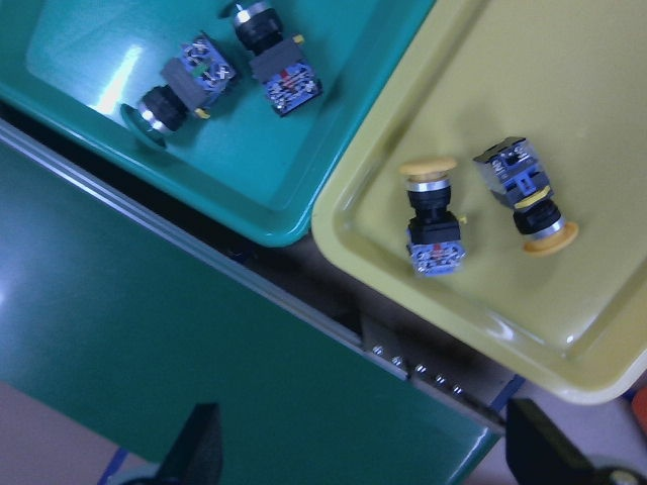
(1) Looking at this photo, what's the depth of the point at 456,352?
Solution: approx. 373 mm
(2) The point at 152,337 from the point at 456,352, distance?
Solution: approx. 228 mm
(3) How far off is the point at 152,337 from whoever took this picture?
Solution: approx. 303 mm
(4) Please compute the straight-line distance between the point at 296,116 and the point at 241,418.
Solution: approx. 211 mm
(5) what is distance between the point at 532,179 and the point at 485,114
Solution: approx. 59 mm
